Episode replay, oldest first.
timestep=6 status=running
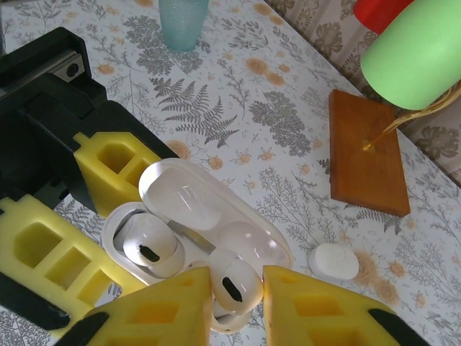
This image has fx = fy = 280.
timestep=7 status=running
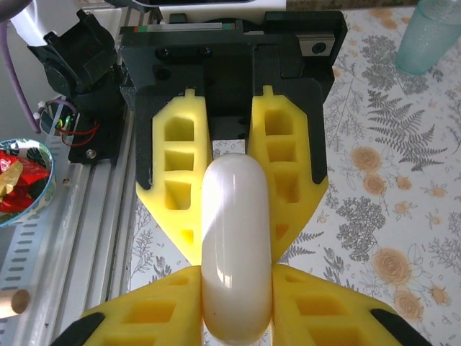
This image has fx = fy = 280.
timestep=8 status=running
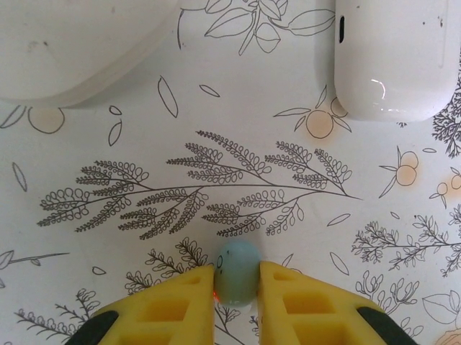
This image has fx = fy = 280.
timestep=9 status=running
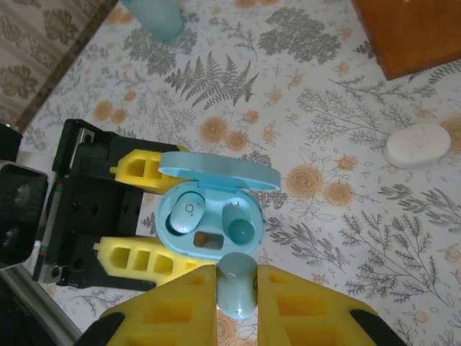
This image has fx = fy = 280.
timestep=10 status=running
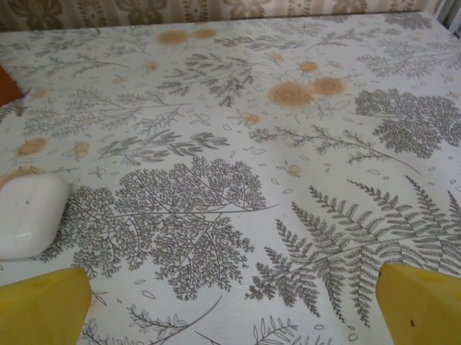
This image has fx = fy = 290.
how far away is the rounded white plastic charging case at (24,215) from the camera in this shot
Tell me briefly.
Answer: That's 177 mm.
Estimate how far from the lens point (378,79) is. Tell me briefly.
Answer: 290 mm from the camera.
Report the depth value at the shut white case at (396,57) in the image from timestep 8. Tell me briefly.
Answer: The shut white case at (396,57) in the image from timestep 8 sits about 89 mm away.
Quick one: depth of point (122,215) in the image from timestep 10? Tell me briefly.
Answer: About 199 mm.
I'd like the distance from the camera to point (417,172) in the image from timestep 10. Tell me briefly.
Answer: Point (417,172) in the image from timestep 10 sits about 214 mm away.
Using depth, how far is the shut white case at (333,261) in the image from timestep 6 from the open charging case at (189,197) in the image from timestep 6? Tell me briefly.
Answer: Somewhere around 295 mm.
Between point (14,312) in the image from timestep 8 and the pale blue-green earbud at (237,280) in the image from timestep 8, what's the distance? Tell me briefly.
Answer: ~67 mm
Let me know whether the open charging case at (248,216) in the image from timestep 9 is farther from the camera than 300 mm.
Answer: No
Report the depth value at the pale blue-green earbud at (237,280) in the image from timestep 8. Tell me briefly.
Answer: 90 mm from the camera.
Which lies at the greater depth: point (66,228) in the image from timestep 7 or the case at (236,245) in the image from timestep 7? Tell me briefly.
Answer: Point (66,228) in the image from timestep 7, it's more distant.
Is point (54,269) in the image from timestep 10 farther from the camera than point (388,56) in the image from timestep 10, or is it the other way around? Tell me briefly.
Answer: That would be point (388,56) in the image from timestep 10.
